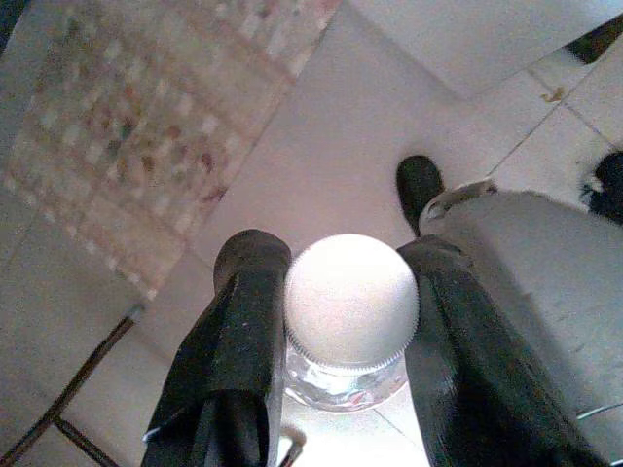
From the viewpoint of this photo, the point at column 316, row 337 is 3.1 in away.
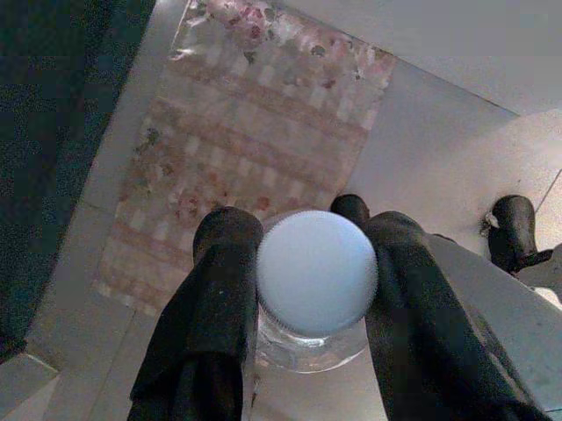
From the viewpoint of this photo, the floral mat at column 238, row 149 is 25.9 in away.
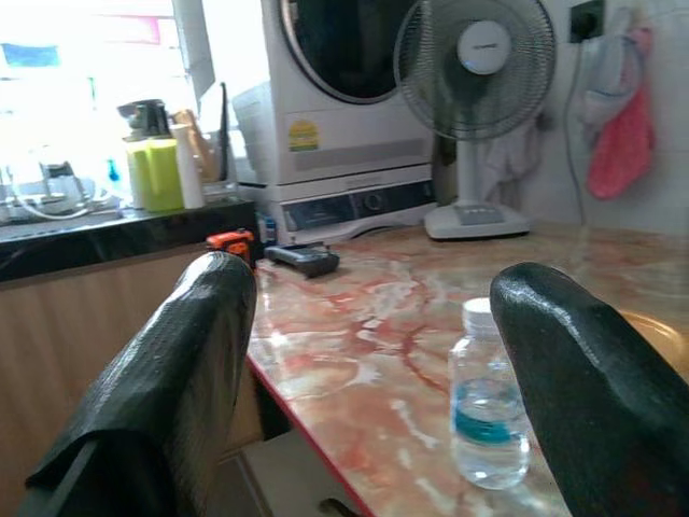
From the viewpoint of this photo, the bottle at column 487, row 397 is 11.3 in away.
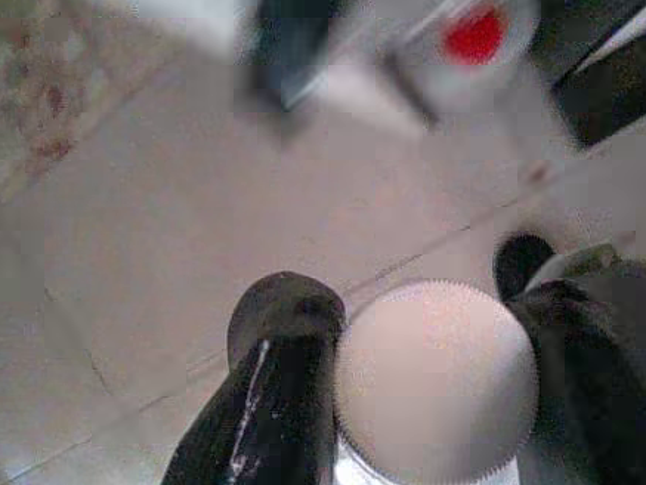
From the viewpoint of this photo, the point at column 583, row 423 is 2.5 in away.
